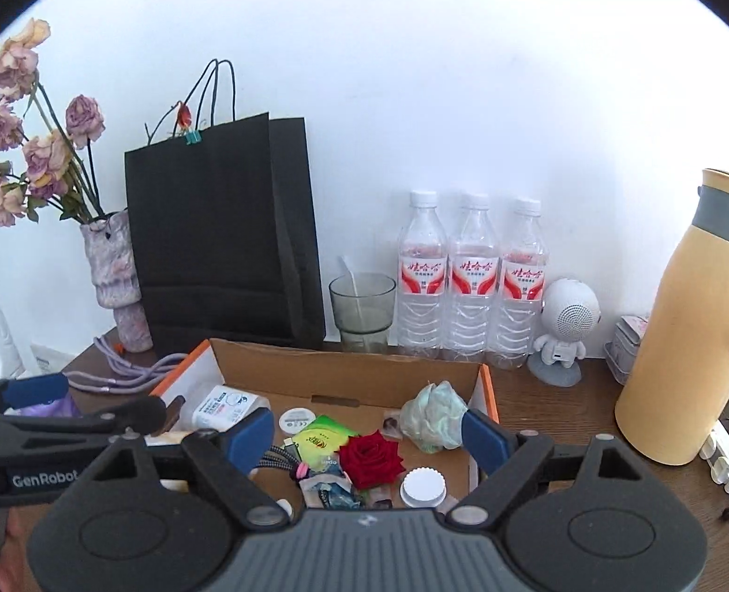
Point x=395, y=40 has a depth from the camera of 345 mm.
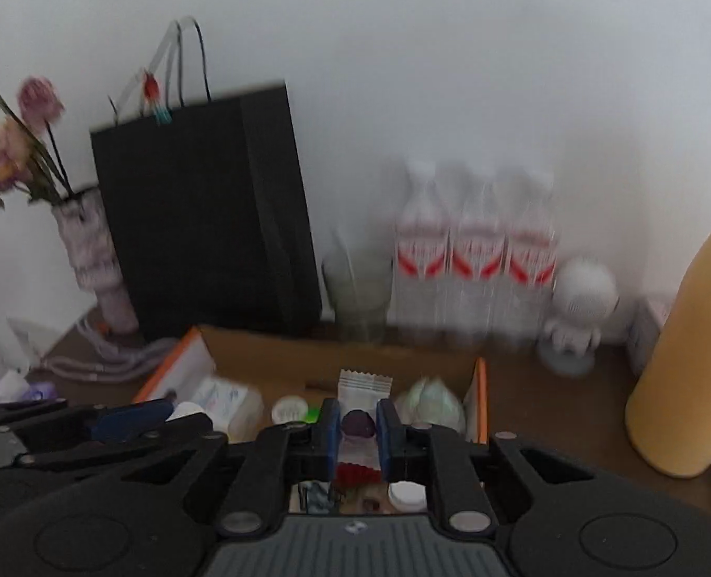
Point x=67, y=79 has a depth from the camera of 430 mm.
